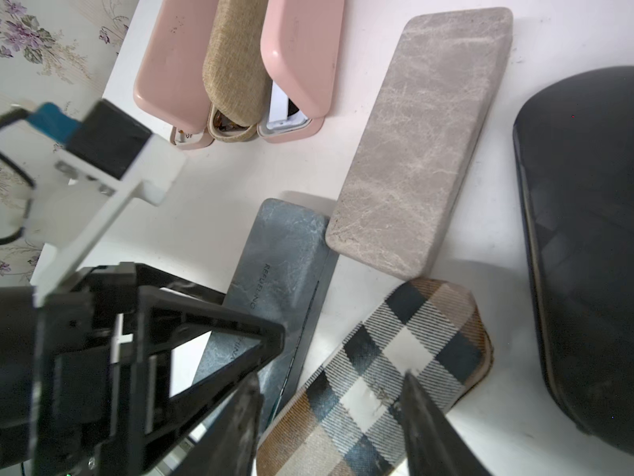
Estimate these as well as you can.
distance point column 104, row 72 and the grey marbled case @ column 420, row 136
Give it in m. 0.680 meters
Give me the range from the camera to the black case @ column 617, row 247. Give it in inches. 4.1 inches
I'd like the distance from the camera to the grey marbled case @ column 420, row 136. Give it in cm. 15.9 centimeters
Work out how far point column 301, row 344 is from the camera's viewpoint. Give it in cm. 18.5 centimeters
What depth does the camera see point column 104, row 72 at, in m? 0.549 meters
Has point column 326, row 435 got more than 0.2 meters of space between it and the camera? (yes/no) No
